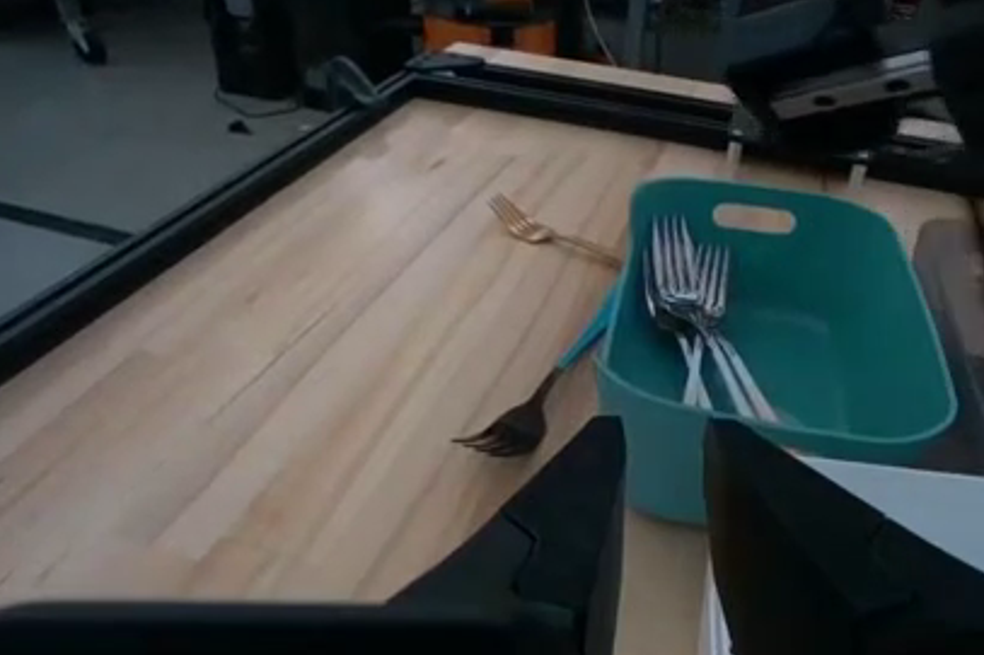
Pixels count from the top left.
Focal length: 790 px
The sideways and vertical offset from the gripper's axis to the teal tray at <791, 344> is 4.0 inches to the right and 4.4 inches down.
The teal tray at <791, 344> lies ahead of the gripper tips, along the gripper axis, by 13.2 inches.
